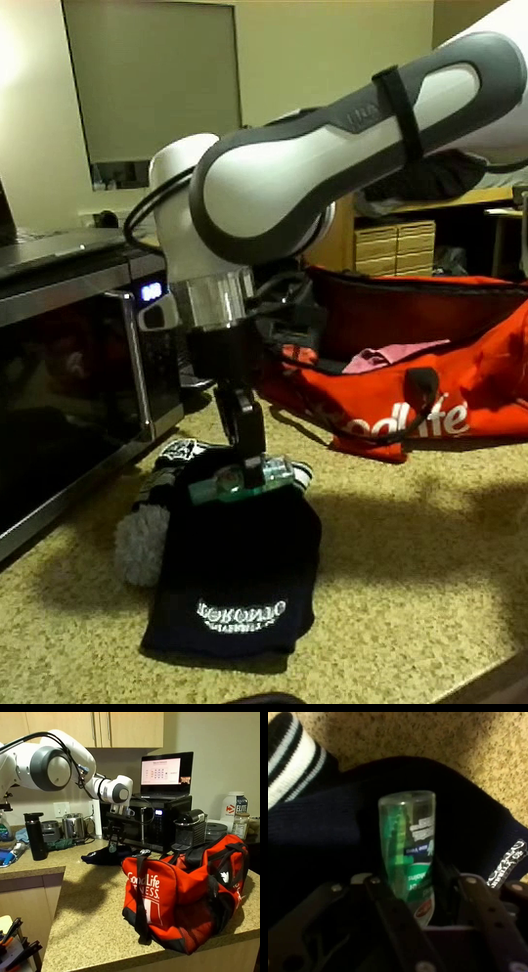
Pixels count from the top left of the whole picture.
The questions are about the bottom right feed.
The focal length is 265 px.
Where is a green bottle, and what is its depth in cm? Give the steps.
Pixel: (404, 835)
Edges: (382, 858), (432, 858)
Size in pixels = 432 - 382 = 50 px
Physical size ≈ 2.8 cm
Distance = focal length × physical size / size in pixels = 265 × 2.8 / 50 = 14.8 cm
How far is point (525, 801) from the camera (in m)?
0.273
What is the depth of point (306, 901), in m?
0.109
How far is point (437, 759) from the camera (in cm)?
23.8
